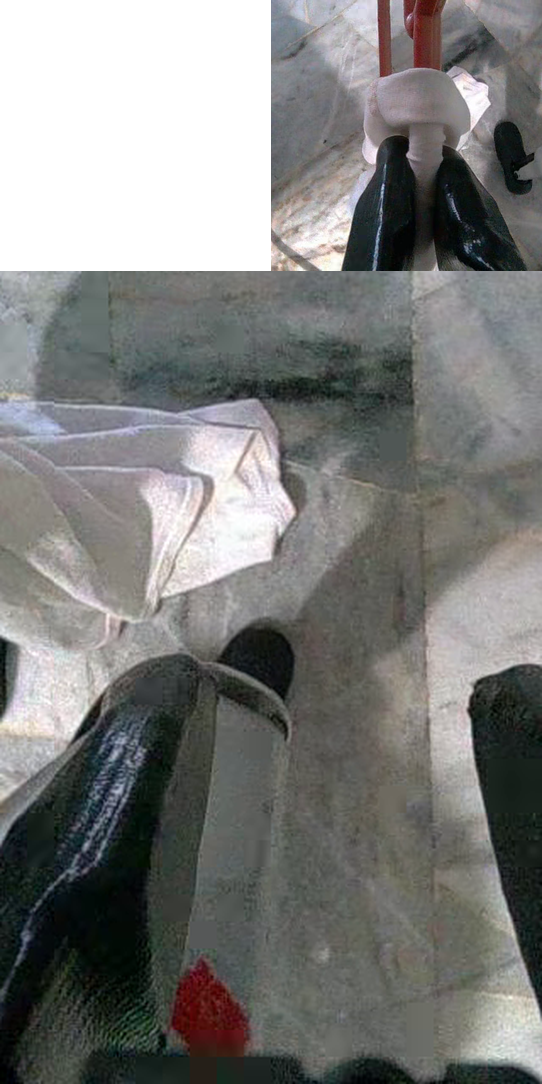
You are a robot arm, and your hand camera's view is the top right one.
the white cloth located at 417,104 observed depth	7.2 cm
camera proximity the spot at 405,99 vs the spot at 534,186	the spot at 405,99
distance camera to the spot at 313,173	62.0 cm
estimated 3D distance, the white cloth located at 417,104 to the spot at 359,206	3.5 cm
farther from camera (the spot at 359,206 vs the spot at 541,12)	the spot at 541,12
